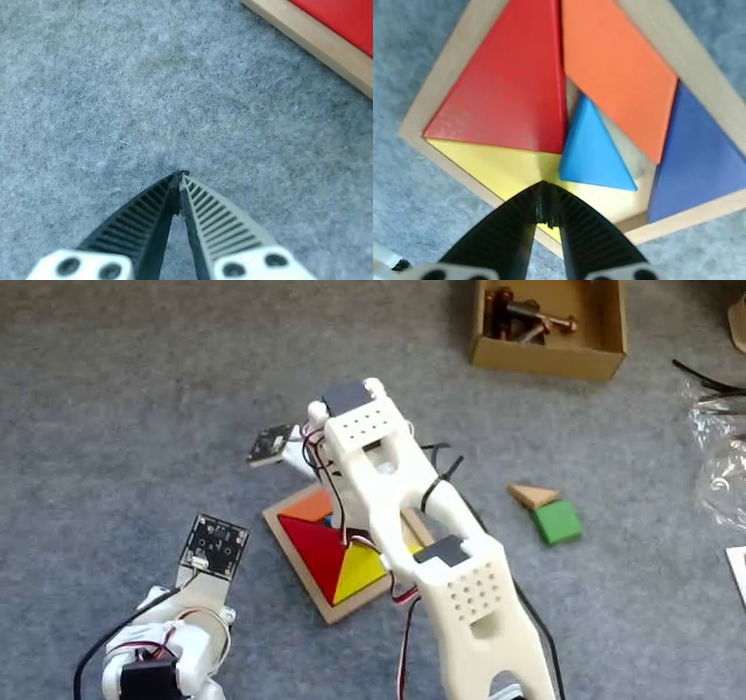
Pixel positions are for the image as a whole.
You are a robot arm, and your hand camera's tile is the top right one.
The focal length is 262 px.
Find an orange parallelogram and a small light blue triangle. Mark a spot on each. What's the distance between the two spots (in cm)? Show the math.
Orange parallelogram: pixel (618, 76), depth ≈ 8.5 cm
Small light blue triangle: pixel (592, 149), depth ≈ 10.3 cm
Difference across the image ≈ 2.5 cm
Depth difference = 10.3 - 8.5 = 1.8 cm
Straight-line distance = √(difference across the image² + depth difference²) = √(2.5² + 1.8²) = 3.1 cm
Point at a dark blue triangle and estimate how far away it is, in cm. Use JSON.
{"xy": [698, 163], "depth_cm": 9.6}
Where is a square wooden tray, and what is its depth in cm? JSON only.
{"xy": [441, 68], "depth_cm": 9.9}
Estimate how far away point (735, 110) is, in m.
0.083
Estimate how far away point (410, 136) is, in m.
0.127
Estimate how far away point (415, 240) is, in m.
0.203
